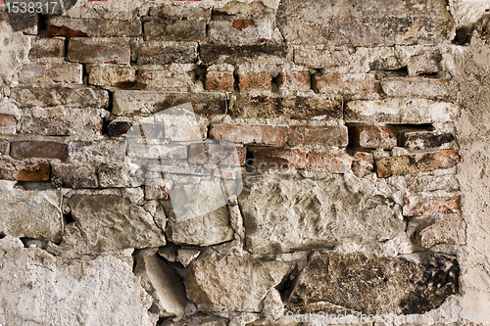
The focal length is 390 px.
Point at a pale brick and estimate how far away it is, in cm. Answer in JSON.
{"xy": [60, 97], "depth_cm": 127.5}
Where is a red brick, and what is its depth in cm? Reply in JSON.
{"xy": [92, 27], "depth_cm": 129.4}
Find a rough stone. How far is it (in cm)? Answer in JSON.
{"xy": [373, 285], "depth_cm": 129.9}
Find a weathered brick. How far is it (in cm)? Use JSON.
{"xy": [400, 112], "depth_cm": 132.7}
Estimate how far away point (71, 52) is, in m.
1.288
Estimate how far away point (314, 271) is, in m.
1.293
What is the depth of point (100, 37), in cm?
129.8
